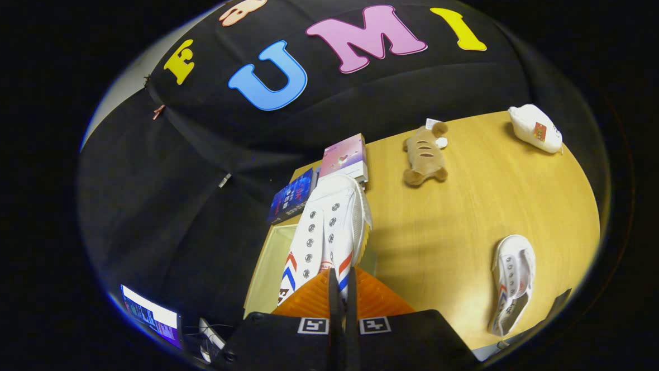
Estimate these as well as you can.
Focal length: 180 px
<question>Are the camera and the brown plush toy seen at <425, 155> separated by more than 60 centimetres?</question>
<answer>no</answer>
<question>How far are the wooden table seen at <463, 223> and the surface at <257, 155> from each other?</question>
<answer>99.7 centimetres</answer>
<question>Give me the range from the camera to the wooden table seen at <463, 223>.</question>
<answer>30.0 centimetres</answer>
<question>How far is the pale open storage box seen at <264, 268> located from the surface at <334, 132>?</question>
<answer>65.2 centimetres</answer>
<question>Is the pale open storage box seen at <264, 268> nearer to the point the photo was taken from than the surface at <284, 164>?</question>
<answer>yes</answer>
<question>Need depth of the surface at <228, 262> from the camera.</question>
<answer>83.3 centimetres</answer>
